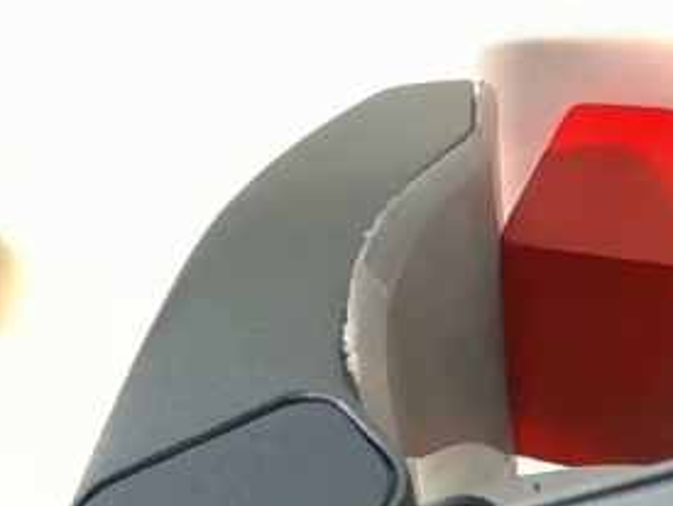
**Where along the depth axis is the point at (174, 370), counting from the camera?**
8.2 cm or so.

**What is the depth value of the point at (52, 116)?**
Its depth is about 20.4 cm.

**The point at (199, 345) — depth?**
About 8.4 cm from the camera.

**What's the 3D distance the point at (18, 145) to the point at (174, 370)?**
About 14.6 cm, straight-line.

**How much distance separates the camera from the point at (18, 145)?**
Estimated at 21.4 cm.

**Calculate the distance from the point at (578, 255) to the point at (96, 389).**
17.4 cm or so.

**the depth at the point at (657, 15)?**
About 13.5 cm.

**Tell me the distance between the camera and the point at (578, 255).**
Maybe 11.2 cm.

